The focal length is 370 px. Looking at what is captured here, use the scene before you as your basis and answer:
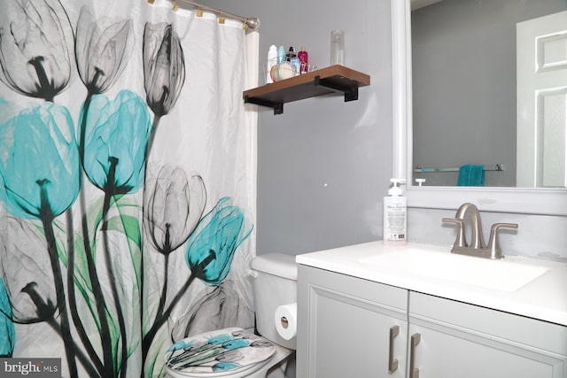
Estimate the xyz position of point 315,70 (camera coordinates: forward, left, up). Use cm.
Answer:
(146, -13, 47)

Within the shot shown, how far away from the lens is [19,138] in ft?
4.41

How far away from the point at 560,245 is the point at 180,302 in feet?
4.80

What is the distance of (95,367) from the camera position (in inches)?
58.7

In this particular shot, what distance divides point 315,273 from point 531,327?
1.70 feet

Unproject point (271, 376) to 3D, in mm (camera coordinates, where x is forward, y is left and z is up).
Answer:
(1604, 52, -816)

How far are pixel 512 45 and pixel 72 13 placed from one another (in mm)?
1561

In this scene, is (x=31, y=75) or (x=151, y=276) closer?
(x=31, y=75)

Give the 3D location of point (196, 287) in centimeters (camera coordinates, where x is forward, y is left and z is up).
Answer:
(175, 41, -47)

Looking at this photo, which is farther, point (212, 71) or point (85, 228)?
point (212, 71)

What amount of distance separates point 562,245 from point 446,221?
11.7 inches

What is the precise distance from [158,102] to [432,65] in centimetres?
112

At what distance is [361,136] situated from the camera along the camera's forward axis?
4.80 ft

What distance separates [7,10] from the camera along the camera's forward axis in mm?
1323

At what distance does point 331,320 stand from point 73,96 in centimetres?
126

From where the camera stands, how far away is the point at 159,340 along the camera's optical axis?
5.41 ft

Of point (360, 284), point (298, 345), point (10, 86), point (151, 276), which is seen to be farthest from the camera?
point (151, 276)

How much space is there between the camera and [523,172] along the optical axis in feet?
3.60

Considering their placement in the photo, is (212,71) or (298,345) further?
(212,71)

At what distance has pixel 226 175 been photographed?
183 cm

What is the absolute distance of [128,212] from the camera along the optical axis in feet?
5.06

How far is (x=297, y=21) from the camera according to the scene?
1.72 m

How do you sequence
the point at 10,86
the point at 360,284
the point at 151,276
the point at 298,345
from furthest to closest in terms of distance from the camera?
1. the point at 151,276
2. the point at 10,86
3. the point at 298,345
4. the point at 360,284
